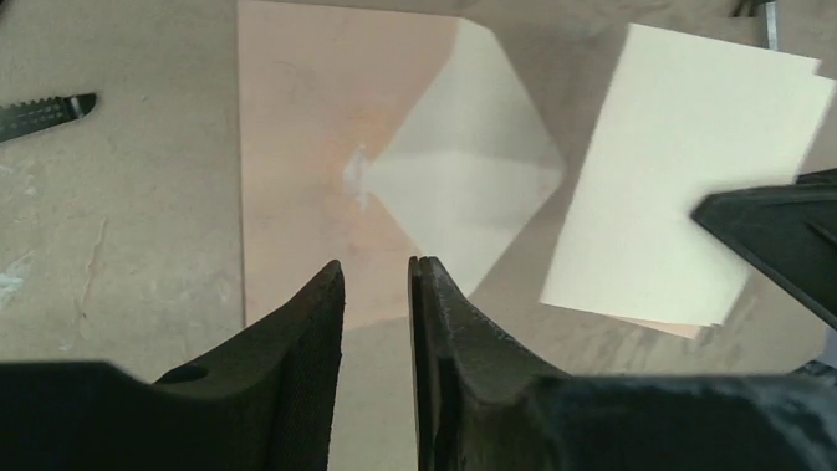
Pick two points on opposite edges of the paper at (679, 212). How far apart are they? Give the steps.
Physical size ≈ 10.4 cm
Edges: (643, 318), (737, 44)
Size in the image = √((737 − 643)² + (318 − 44)²) = 290 px
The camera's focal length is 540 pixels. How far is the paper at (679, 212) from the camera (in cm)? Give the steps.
Distance = focal length × physical size / size in the image = 540 × 10.4 / 290 = 19.4 cm
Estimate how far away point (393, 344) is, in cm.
29.7
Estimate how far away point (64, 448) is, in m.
0.031
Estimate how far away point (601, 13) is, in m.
0.332
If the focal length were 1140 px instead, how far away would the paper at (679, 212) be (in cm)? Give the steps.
Distance = focal length × physical size / size in the image = 1140 × 10.4 / 290 = 40.9 cm
